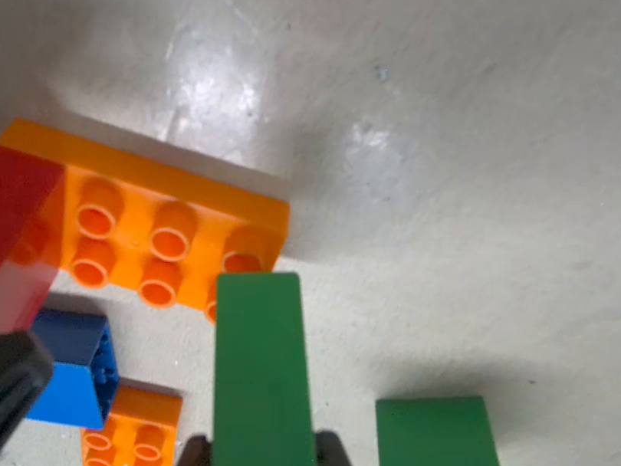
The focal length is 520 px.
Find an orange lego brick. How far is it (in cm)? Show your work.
Pixel: (163, 228)
Endpoints: (112, 282), (151, 160)
Span in the image = √((151 - 112)² + (282 - 160)²) = 128 px
Actual span ≈ 2.8 cm
Distance = focal length · actual span / span in the image = 520 · 2.8 / 128 = 11.4 cm
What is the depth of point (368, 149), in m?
0.11
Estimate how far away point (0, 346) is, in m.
0.08
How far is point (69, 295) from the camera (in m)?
0.15
